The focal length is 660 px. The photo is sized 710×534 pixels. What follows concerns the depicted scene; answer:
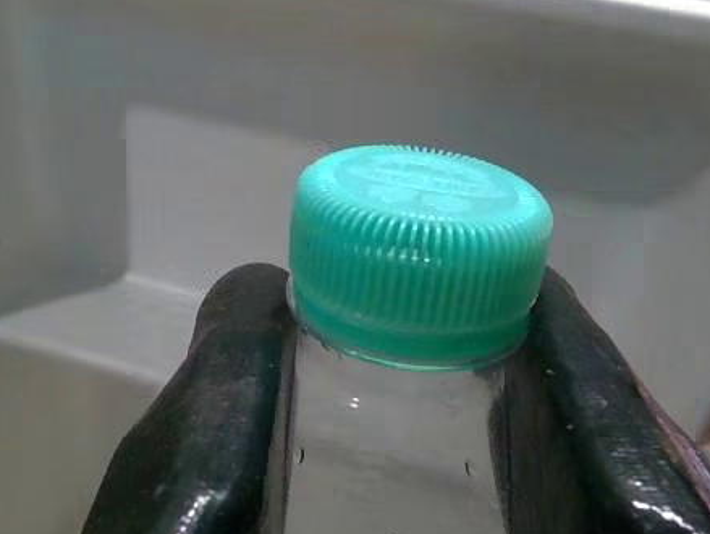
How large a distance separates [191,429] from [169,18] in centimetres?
24.9

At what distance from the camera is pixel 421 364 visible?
73 millimetres

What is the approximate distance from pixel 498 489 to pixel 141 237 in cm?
29.0

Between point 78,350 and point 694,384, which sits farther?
point 78,350

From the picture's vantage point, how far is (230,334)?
0.071 meters

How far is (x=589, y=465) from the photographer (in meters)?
0.061

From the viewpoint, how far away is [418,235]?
0.068m

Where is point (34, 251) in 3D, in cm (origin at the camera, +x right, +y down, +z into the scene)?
(-16.9, -0.8, 33.8)

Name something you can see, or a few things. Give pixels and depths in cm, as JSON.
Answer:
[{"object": "ribbed teal cap", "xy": [418, 253], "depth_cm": 6.7}]

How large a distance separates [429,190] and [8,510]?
43.8cm

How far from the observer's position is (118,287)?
1.161 ft

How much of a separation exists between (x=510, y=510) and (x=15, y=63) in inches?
11.95

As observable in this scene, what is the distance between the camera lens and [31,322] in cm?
32.9

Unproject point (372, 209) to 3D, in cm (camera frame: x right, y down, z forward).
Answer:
(0.2, -0.6, 7.0)

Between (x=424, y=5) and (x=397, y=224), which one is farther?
(x=424, y=5)

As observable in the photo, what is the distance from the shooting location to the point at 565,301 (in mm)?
81

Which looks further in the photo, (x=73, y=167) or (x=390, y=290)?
(x=73, y=167)

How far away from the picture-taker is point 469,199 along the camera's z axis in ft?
0.247
